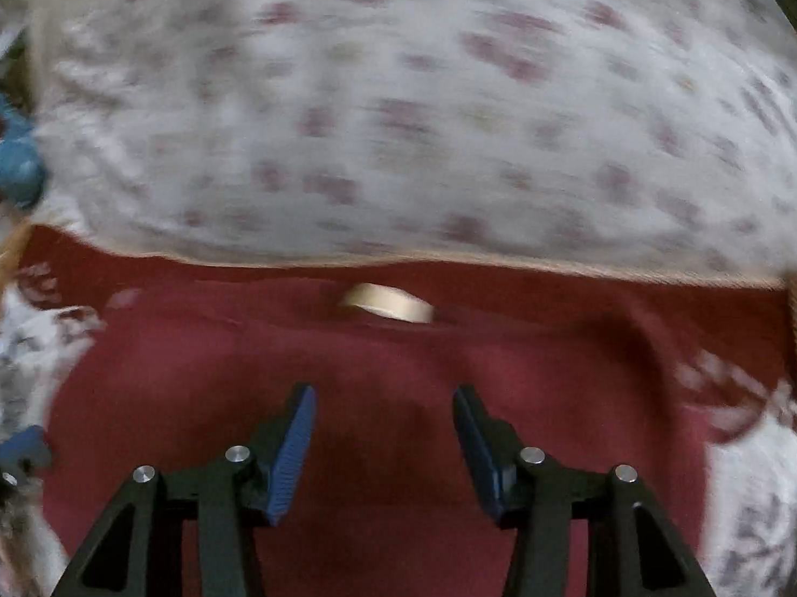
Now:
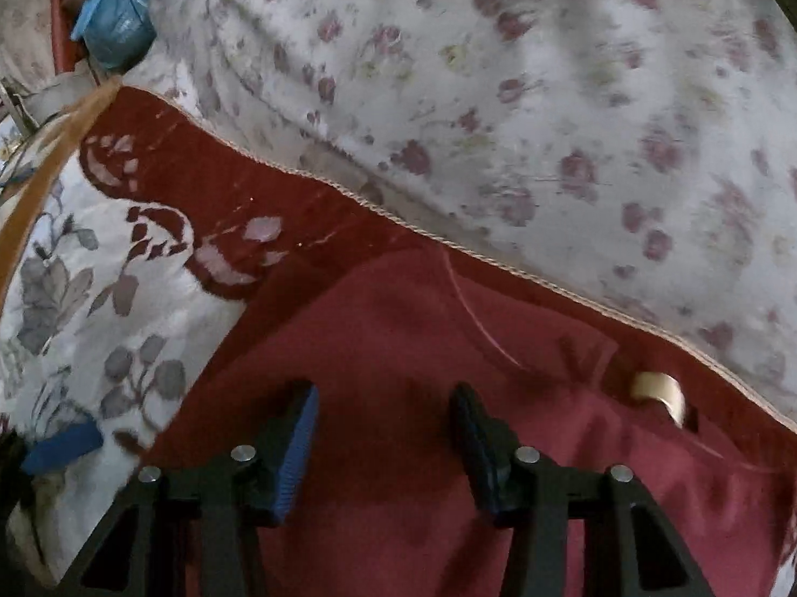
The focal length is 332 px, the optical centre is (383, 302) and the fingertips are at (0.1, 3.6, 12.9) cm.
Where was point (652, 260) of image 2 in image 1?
[347, 203]
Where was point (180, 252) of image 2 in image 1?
[92, 333]
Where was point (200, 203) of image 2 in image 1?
[95, 296]
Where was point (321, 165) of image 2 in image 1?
[160, 246]
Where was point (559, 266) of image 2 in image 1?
[294, 245]
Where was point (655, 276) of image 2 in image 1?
[360, 213]
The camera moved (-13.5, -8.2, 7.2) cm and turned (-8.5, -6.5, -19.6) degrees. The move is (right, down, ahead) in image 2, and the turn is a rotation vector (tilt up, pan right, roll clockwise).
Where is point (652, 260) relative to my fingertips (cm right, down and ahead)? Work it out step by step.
In image 1: (347, 203)
Lens distortion: too large to triangulate
Estimated depth ~ 15.4 cm
Right of the camera ~ 16.7 cm
Down from the camera ~ -2.6 cm
From the fingertips = (right, down, depth) - fingertips = (16.7, -2.6, 15.4) - (0.1, 3.6, 12.9) = (16.6, -6.2, 2.5) cm
Would closing now pinch that exact spot? no
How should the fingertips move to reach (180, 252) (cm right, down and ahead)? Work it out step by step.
In image 1: (92, 333)
Lens distortion: too large to triangulate
Estimated depth ~ 23.7 cm
Right of the camera ~ -16.9 cm
Down from the camera ~ -4.2 cm
From the fingertips = (right, down, depth) - fingertips = (-16.9, -4.2, 23.7) - (0.1, 3.6, 12.9) = (-17.0, -7.8, 10.8) cm
Would closing now pinch that exact spot? no
